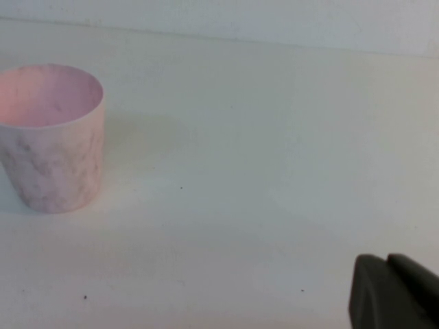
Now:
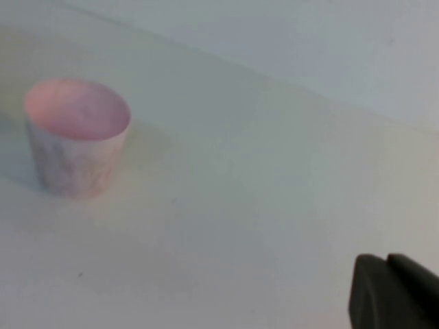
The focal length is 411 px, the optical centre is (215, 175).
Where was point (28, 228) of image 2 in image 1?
[15, 254]
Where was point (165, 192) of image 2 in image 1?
[170, 182]
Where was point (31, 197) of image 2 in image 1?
[14, 220]
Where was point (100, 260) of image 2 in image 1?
[108, 271]
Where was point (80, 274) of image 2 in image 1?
[86, 292]
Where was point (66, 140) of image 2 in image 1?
[27, 130]
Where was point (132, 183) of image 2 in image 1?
[129, 181]
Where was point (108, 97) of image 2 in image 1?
[74, 82]
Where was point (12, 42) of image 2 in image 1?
out of view
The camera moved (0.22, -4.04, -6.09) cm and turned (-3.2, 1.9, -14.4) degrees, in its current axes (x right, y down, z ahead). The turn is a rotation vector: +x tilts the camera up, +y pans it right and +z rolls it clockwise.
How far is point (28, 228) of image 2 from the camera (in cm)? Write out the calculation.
Same point in image 1: (15, 254)
Lens distortion: small
With the camera's turn undone = (15, 254) rotated by (3.2, -1.9, 14.4) degrees = (-12, 178)
Disparity in y = 178 − 228 = -50 px
Pixels from centre = 178 − 175 = 3 px
Depth = (focal length × move down − pixels from centre × move ahead) ÷ disparity = (411 × (-4.04) − 3 × (-6.09)) ÷ (-50) = (-1660.44 − (-18.27)) ÷ (-50) = -1642.17 ÷ (-50) = 32.8 cm
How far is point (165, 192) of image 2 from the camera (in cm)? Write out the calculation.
Same point in image 1: (170, 182)
Lens distortion: small
With the camera's turn undone = (170, 182) rotated by (3.2, -1.9, 14.4) degrees = (159, 146)
Disparity in y = 146 − 192 = -46 px
Pixels from centre = 146 − 175 = -29 px
Depth = (focal length × move down − pixels from centre × move ahead) ÷ disparity = (411 × (-4.04) − (-29) × (-6.09)) ÷ (-46) = (-1660.44 − 176.61) ÷ (-46) = -1837.05 ÷ (-46) = 39.9 cm
